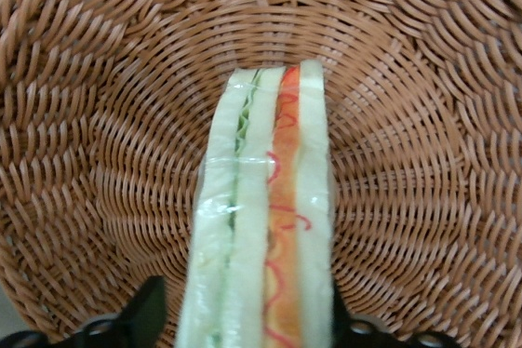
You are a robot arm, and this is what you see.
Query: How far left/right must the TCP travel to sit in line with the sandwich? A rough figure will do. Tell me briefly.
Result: 10 millimeters right or so.
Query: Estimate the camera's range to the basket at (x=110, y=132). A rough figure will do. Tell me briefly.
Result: About 209 millimeters from the camera.
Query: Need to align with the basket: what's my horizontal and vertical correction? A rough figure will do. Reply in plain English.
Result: Needs 80 millimeters left and 68 millimeters up to point at the basket.
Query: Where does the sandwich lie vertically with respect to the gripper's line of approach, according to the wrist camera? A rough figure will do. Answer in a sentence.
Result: I'd say 40 millimeters up.
